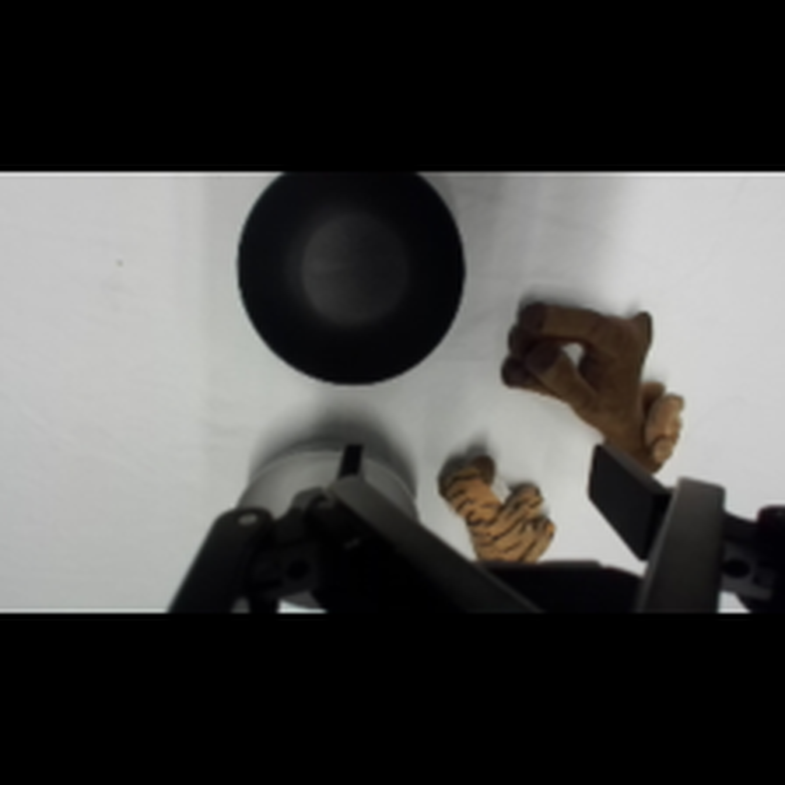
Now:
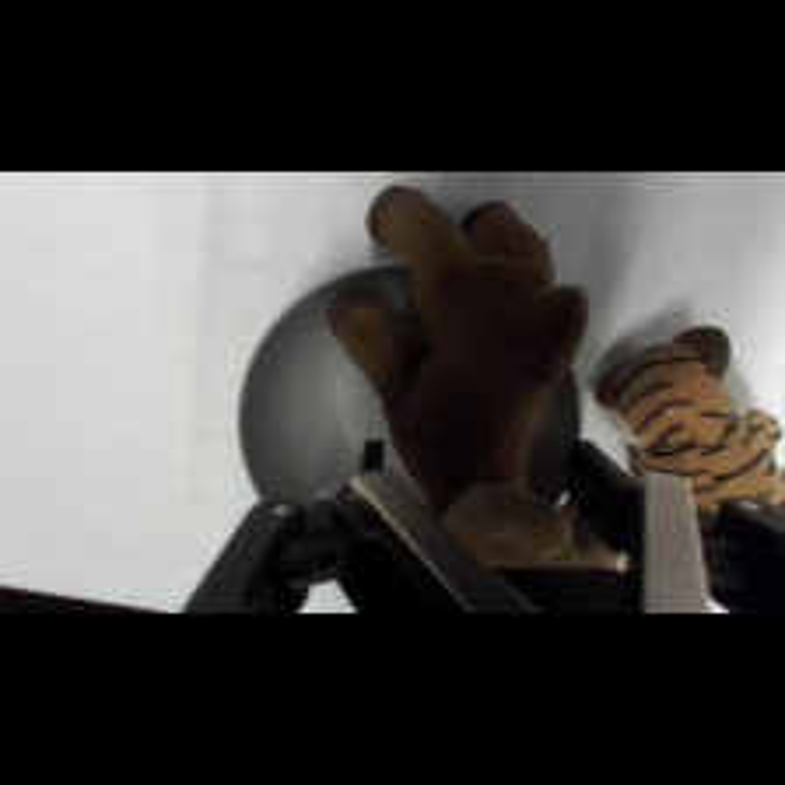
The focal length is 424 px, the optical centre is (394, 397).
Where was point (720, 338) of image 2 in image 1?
[489, 463]
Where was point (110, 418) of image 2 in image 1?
[143, 527]
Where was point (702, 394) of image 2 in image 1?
[481, 494]
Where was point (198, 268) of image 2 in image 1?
[196, 436]
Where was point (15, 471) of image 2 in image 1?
[79, 565]
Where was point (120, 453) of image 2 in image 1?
[151, 547]
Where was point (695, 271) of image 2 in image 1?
[486, 416]
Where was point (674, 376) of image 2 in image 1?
[467, 486]
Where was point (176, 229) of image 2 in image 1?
[181, 416]
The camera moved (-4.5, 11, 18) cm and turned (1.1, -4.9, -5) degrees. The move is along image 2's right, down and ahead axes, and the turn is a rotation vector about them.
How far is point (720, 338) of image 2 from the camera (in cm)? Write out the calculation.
Same point in image 1: (489, 463)
Lens distortion: small
Without the rotation = (489, 463) rotated by (-1.1, 4.9, 5) degrees = (522, 483)
Parallax in x = 522 − 720 = -198 px
Pixels from centre = 522 − 394 = 128 px
Depth = (focal length × move right − pixels from centre × move ahead) ÷ parallax = (424 × (-4.5) − 128 × 18) ÷ (-198) = (-1908 − 2304) ÷ (-198) = -4212 ÷ (-198) = 21.3 cm
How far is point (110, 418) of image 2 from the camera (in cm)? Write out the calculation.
Same point in image 1: (143, 527)
Lens distortion: small
Without the rotation = (143, 527) rotated by (-1.1, 4.9, 5) degrees = (178, 510)
Parallax in y = 510 − 418 = 92 px
Pixels from centre = 510 − 397 = 113 px
Depth = (focal length × move down − pixels from centre × move ahead) ÷ parallax = (424 × 11 − 113 × 18) ÷ 92 = (4664 − 2034) ÷ 92 = 2630 ÷ 92 = 28.6 cm
